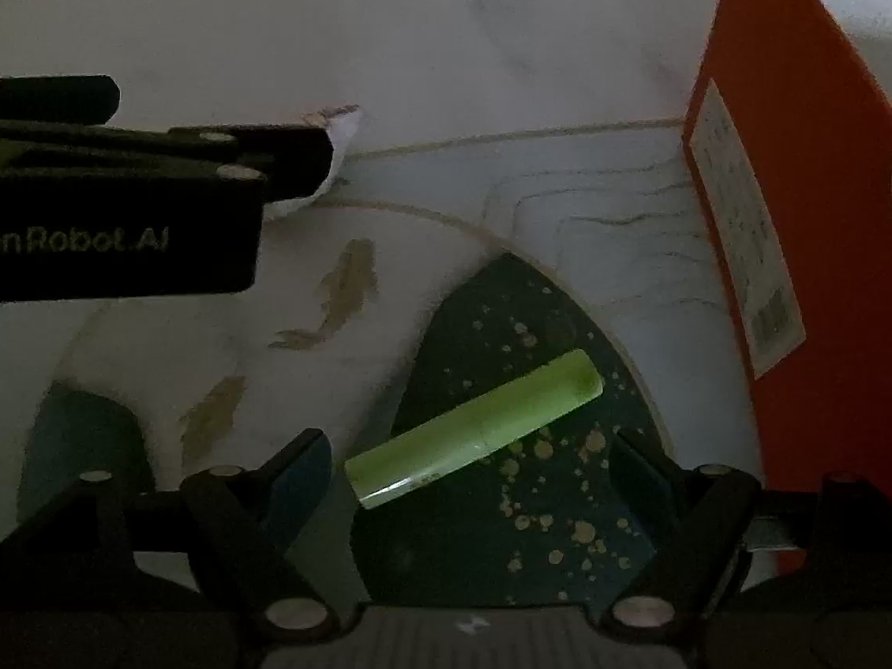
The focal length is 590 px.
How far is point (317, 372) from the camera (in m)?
0.21
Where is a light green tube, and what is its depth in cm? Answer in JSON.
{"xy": [477, 428], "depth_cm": 17.2}
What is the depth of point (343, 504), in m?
0.18
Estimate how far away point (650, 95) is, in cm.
24.1
